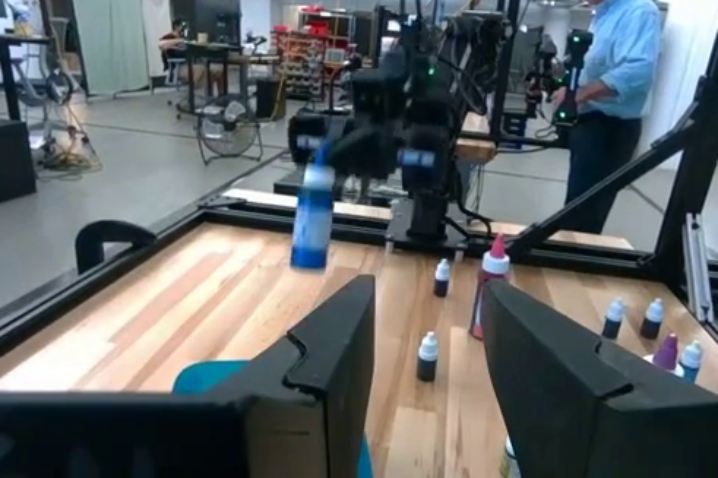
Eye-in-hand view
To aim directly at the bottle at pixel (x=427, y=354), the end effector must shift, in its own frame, down.
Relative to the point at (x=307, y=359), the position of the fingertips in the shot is higher.
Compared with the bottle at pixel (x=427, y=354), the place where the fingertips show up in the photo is higher.
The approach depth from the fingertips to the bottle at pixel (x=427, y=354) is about 286 millimeters.
